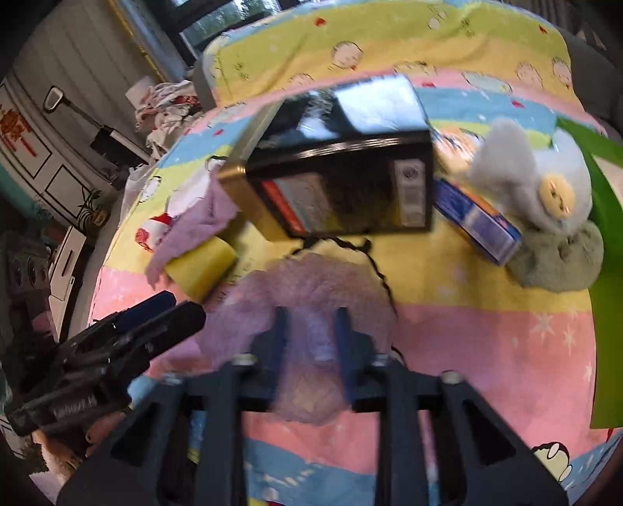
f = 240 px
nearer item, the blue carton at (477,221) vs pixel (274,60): The blue carton at (477,221)
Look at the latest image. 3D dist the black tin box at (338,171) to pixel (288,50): 20.2 inches
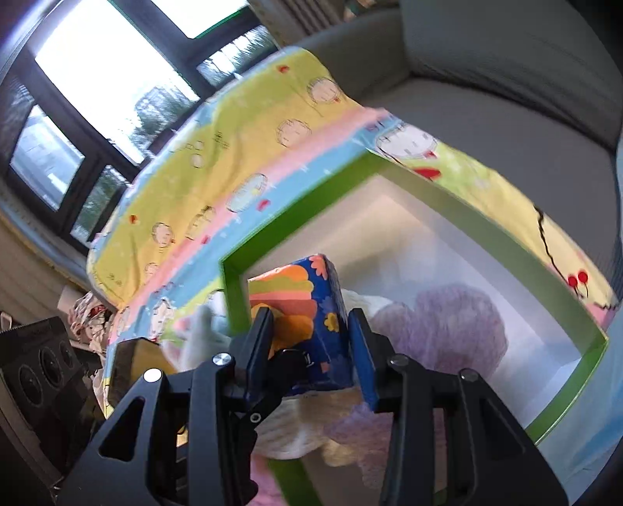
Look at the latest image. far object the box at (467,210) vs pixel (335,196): Pixel (335,196)
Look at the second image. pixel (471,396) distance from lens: 2.1 inches
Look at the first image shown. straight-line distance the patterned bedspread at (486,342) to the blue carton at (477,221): 3.2 inches
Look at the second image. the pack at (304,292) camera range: 4.8 inches
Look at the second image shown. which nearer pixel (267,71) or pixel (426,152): Pixel (426,152)
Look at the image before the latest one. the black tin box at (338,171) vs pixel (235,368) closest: Pixel (235,368)
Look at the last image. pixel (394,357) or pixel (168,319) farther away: Pixel (168,319)
